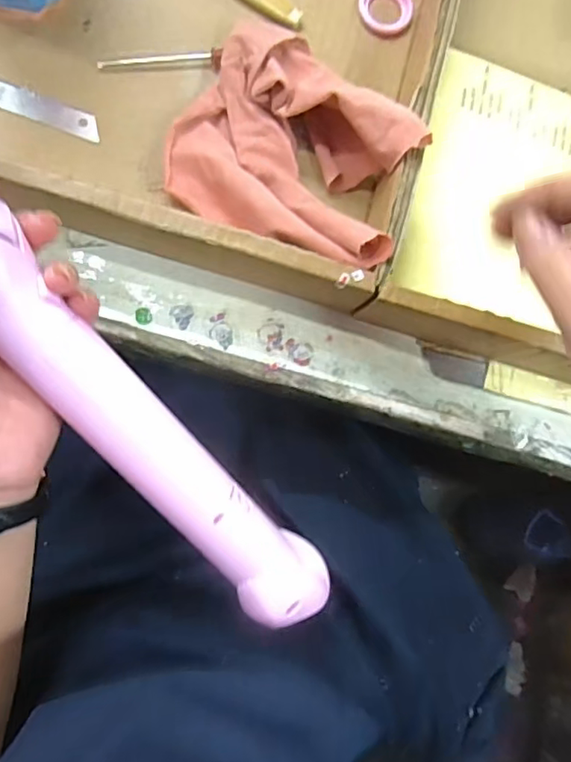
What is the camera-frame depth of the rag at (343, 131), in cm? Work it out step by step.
Edges: (163, 167), (392, 248)
True size across the view ~ 14.7 cm
Apparent size = sqrt((392 - 163)**2 + (248 - 167)**2) = 243 px
Focal length ~ 580 px
Distance = focal length * true size / apparent size = 580 * 14.7 / 243 = 35.1 cm
